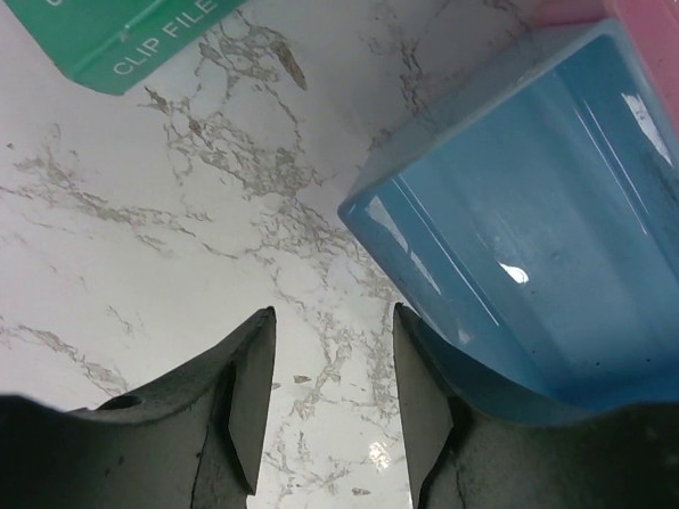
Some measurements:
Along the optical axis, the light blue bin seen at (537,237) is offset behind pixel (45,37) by 2.1 inches.
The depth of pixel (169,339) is 9.3 inches.
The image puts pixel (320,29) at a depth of 6.5 inches.
